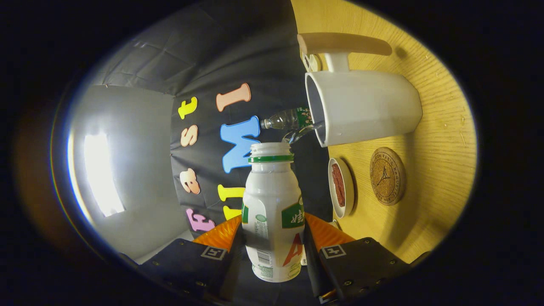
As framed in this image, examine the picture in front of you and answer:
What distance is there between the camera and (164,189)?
1.05m

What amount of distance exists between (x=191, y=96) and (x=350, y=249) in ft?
4.74

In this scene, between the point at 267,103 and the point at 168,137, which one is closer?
the point at 267,103

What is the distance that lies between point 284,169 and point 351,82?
0.281ft

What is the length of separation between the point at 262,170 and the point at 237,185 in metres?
0.82

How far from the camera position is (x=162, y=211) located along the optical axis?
97.7 centimetres

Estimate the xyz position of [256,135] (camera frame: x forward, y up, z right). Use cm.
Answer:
(83.5, 16.0, -11.8)

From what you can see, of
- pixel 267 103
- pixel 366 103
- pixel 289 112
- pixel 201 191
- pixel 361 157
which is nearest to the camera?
pixel 366 103

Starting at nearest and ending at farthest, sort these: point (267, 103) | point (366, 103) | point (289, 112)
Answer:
point (366, 103) → point (289, 112) → point (267, 103)

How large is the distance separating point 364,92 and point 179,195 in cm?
145.0

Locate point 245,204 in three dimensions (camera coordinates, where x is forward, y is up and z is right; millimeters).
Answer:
(102, -42, -23)

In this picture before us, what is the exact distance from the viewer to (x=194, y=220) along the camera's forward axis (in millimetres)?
971

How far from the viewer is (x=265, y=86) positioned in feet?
2.69

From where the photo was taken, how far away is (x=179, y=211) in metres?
1.15

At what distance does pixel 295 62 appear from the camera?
74.6 centimetres

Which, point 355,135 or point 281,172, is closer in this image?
point 355,135

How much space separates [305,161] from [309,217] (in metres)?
0.64

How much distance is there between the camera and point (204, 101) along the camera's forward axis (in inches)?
38.16

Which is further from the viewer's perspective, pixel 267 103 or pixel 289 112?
pixel 267 103

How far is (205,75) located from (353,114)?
1.22 m

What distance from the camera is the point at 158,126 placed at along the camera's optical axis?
104.4 centimetres

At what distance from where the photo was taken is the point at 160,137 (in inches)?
42.19

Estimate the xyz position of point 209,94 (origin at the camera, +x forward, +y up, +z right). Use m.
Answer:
(0.955, 0.609, -0.554)
